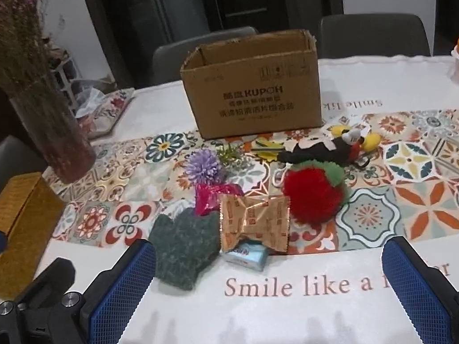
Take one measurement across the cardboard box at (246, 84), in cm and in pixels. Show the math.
True size: about 22.6 cm
Endpoints: (185, 91), (318, 77)
Size in the image = sqrt((318 - 185)^2 + (91 - 77)^2) = 134 px
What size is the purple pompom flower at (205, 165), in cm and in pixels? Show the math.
True size: about 5.2 cm
Endpoints: (205, 149), (205, 183)
Size in the image = 183 - 149 = 34 px
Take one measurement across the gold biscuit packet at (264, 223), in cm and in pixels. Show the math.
True size: about 8.1 cm
Endpoints: (220, 222), (289, 224)
Size in the image = sqrt((289 - 220)^2 + (224 - 222)^2) = 69 px
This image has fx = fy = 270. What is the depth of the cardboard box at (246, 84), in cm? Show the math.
Depth = focal length * true size / size in the image = 270 * 22.6 / 134 = 45.5 cm
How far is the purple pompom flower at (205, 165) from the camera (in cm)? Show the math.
Depth = focal length * true size / size in the image = 270 * 5.2 / 34 = 41.3 cm
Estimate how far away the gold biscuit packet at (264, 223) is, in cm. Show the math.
Depth = focal length * true size / size in the image = 270 * 8.1 / 69 = 31.7 cm
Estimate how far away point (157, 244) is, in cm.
30.6
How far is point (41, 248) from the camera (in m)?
0.36
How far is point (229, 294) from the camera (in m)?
0.29
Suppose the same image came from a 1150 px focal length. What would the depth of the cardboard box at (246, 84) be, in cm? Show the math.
Depth = focal length * true size / size in the image = 1150 * 22.6 / 134 = 194.0 cm
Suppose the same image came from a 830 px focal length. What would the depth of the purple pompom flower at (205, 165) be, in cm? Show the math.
Depth = focal length * true size / size in the image = 830 * 5.2 / 34 = 126.9 cm
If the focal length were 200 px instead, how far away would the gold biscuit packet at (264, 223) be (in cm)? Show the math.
Depth = focal length * true size / size in the image = 200 * 8.1 / 69 = 23.5 cm
